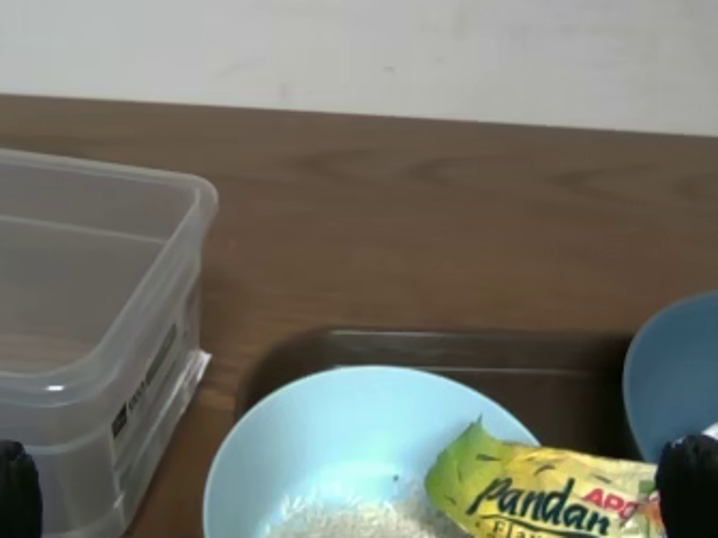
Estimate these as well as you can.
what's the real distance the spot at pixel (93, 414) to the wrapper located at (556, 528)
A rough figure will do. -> 14 cm.
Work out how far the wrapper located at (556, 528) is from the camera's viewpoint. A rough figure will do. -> 21 cm.
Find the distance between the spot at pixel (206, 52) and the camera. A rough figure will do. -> 58 cm.
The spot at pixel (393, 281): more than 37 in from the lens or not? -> No.
